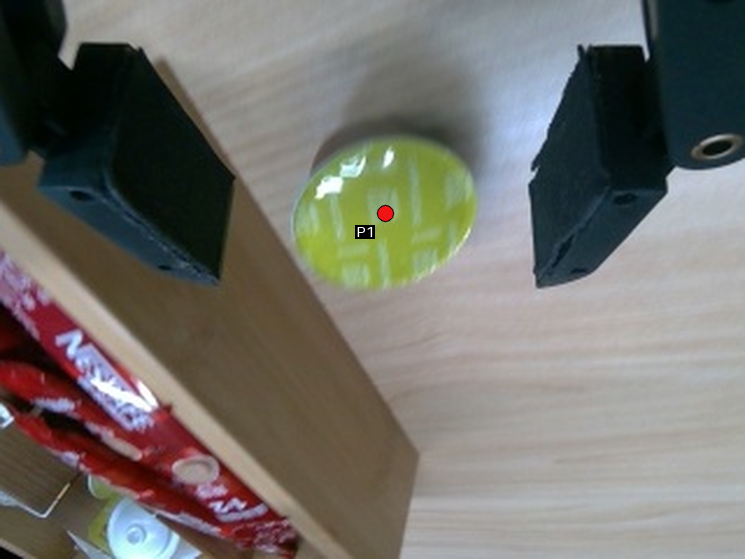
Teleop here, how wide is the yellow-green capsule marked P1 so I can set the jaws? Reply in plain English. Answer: To fit around the yellow-green capsule marked P1, the fingers should spread 5.3cm.
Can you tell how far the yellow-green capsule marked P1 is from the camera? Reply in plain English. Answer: By my estimate, the yellow-green capsule marked P1 is 14.1cm from the camera.
